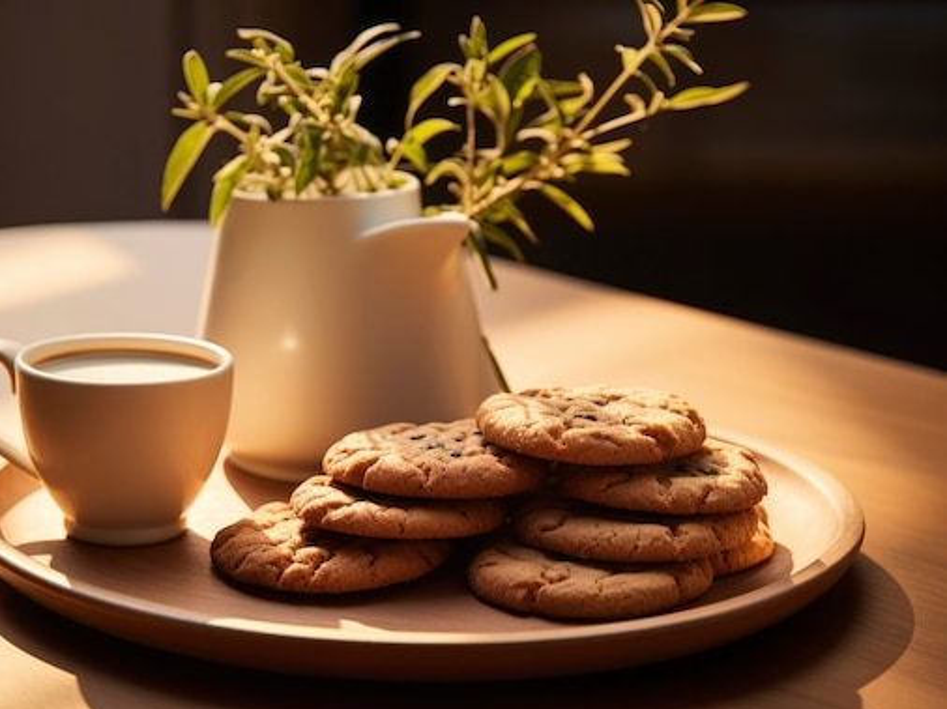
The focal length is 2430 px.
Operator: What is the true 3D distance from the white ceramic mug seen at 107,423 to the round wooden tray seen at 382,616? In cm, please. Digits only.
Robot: 12.1
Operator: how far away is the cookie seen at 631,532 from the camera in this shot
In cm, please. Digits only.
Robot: 79.2
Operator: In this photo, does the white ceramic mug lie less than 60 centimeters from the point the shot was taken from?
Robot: No
